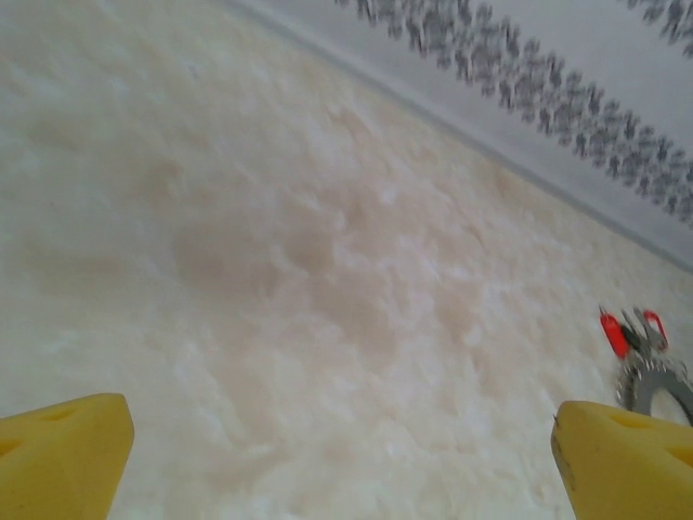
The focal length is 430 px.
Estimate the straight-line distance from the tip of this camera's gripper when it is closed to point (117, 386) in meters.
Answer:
0.17

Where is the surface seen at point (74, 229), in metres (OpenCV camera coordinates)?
(-0.150, -0.019, 0.238)

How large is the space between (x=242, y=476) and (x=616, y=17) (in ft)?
1.55

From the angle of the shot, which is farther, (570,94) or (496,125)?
(496,125)

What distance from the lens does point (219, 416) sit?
23.4 centimetres

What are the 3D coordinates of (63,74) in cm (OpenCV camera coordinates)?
(-17.9, -12.3, 27.3)

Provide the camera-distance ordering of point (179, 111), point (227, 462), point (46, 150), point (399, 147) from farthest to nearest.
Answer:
point (399, 147)
point (179, 111)
point (46, 150)
point (227, 462)

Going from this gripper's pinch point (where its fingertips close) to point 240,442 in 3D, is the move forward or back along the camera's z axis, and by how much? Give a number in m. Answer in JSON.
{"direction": "forward", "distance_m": 0.141}

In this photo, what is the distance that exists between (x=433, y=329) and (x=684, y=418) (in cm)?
33.9

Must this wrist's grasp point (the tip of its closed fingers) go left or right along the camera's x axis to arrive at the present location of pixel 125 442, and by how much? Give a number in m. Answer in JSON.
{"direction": "left", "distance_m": 0.048}

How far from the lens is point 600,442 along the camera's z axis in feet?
0.26

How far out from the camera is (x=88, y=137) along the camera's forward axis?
10.40 inches

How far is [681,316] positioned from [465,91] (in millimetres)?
407

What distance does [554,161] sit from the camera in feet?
1.70

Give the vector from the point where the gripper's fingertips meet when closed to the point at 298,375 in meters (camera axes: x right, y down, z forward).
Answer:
(-0.026, 0.035, 0.172)

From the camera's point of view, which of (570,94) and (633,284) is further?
(633,284)

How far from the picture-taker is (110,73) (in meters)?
0.29

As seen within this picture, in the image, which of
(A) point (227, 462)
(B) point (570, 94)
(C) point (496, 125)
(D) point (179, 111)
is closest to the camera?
(A) point (227, 462)

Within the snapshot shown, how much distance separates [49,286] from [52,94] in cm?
12.8

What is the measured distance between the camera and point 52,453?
0.232 ft

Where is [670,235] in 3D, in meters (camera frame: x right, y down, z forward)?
(0.472, -0.040, 0.599)

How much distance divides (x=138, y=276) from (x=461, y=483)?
25.0 centimetres

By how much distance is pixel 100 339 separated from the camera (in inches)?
8.74

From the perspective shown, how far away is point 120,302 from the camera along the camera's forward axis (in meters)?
0.23

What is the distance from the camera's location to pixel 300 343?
0.903 feet

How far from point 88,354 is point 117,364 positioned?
1.5cm

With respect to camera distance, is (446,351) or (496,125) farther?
(496,125)
